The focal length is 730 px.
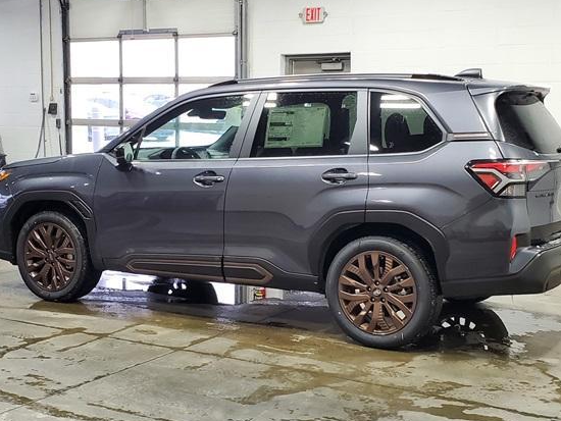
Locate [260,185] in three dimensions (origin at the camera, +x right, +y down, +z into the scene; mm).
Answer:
(-134, -172, 4905)

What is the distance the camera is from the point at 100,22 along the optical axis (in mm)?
12643

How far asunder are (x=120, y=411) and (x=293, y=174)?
1.93 metres

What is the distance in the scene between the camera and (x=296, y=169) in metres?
4.82

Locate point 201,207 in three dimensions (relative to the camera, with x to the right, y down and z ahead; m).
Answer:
(-0.56, -0.02, 5.12)

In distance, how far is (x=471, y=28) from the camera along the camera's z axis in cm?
940

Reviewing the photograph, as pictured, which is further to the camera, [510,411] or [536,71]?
[536,71]

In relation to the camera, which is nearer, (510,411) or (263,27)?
(510,411)

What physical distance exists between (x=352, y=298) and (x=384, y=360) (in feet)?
1.50

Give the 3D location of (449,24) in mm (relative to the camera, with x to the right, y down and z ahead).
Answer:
(2211, -2432, 9500)

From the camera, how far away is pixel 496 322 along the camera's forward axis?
5.38 metres

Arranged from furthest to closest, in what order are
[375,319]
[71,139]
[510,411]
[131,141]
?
[71,139] → [131,141] → [375,319] → [510,411]

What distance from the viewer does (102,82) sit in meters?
12.8

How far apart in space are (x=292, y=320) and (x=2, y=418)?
2.41 m

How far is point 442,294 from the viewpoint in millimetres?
4528

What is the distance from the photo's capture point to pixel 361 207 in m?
4.57

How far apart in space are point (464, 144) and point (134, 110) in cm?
909

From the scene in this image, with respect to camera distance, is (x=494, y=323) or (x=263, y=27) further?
(x=263, y=27)

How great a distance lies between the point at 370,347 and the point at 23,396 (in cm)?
211

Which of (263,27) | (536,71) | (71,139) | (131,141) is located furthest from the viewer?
(71,139)

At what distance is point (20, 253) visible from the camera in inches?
233

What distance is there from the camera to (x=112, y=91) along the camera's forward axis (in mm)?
12767

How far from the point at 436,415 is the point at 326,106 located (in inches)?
87.1
